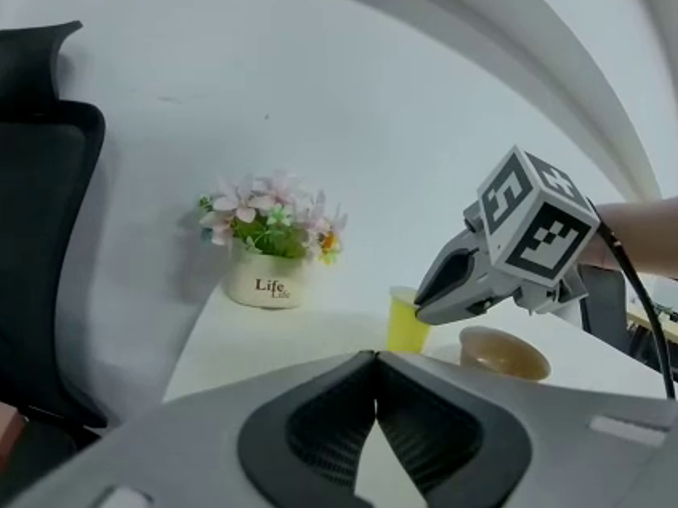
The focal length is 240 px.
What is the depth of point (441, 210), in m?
0.54
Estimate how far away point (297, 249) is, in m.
0.32
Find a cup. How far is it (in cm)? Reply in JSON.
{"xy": [407, 334], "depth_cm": 27.9}
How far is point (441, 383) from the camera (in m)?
0.07
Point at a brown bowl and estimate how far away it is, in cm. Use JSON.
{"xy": [524, 366], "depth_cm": 24.2}
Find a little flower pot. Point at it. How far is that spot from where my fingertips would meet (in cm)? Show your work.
Where the fingertips would meet: pixel (389, 346), depth: about 11.0 cm
Little flower pot: pixel (271, 282), depth: about 32.3 cm
Forward = object depth - fingertip depth = 32.3 - 11.0 = 21.3 cm
Right of the fingertips: about -15.1 cm
Down from the fingertips: about 1.3 cm
Straight-line distance = sqrt(forward^2 + right^2 + down^2) = sqrt(21.3^2 + (-15.1)^2 + 1.3^2) = 26.1 cm
